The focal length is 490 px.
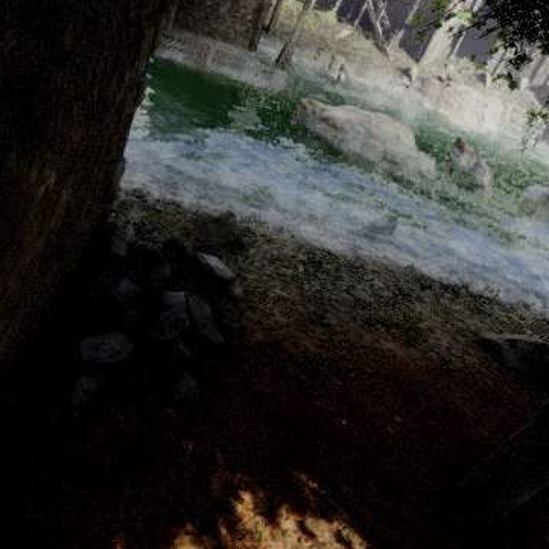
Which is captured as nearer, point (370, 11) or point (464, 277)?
point (464, 277)

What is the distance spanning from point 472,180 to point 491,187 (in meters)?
1.09

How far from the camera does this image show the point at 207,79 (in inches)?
937

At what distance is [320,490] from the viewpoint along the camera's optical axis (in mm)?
5772

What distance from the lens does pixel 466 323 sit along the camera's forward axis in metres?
11.2

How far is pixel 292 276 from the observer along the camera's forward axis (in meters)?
10.3

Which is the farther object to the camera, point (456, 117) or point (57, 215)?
point (456, 117)

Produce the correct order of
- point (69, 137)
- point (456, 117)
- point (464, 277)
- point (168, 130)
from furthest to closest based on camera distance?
point (456, 117) > point (168, 130) > point (464, 277) > point (69, 137)

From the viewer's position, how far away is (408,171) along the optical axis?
21325mm

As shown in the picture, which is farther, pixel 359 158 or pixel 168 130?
pixel 359 158

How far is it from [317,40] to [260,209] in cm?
2567

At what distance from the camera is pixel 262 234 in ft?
39.3

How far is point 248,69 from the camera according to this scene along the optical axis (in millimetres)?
25438

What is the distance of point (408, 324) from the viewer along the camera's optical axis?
931 centimetres

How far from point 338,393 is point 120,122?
4.67 m

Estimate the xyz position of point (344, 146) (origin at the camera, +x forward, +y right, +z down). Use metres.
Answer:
(20.60, 2.96, -5.47)

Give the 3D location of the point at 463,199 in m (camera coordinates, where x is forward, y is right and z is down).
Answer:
(22.84, 8.56, -3.48)

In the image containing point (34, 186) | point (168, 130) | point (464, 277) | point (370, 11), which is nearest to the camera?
point (34, 186)

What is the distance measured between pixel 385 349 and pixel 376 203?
10873mm

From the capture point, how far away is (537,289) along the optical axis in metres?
16.2

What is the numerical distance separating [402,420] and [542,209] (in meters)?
19.1

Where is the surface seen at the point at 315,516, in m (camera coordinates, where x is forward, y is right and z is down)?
(5.52, 0.41, 2.53)

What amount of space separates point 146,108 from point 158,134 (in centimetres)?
252
